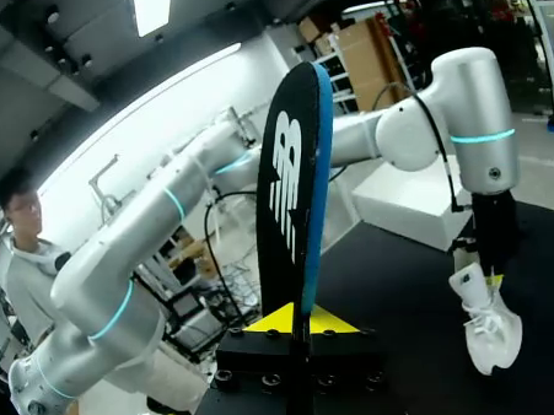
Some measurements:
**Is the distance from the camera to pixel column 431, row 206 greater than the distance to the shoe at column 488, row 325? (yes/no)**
Yes

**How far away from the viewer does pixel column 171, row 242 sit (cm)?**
Approx. 422.4 cm

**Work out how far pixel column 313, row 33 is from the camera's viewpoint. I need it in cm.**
Approx. 405.2 cm

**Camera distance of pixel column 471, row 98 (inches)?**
Approx. 8.8 in

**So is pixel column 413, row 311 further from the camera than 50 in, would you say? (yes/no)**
No

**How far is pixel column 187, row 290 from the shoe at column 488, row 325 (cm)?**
Approx. 192.8 cm

